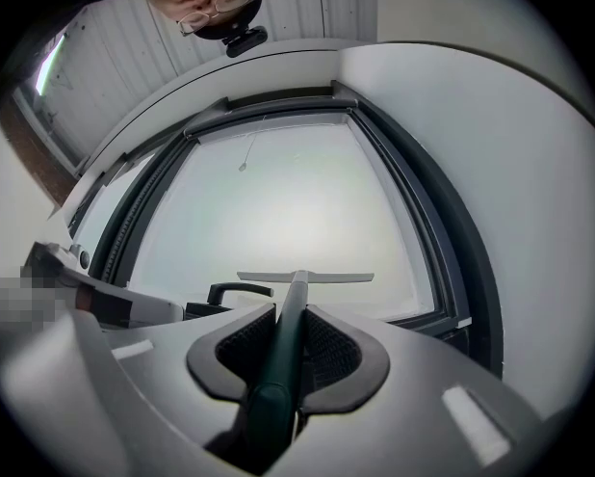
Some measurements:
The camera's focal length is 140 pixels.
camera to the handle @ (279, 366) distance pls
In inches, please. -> Approx. 2.5in.
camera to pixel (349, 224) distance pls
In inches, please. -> Approx. 12.2in.
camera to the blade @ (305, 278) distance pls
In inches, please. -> Approx. 6.2in.
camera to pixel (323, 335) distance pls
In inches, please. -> Approx. 3.1in.
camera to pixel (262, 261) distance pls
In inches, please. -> Approx. 11.2in.
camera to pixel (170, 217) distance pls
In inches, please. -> Approx. 14.9in.
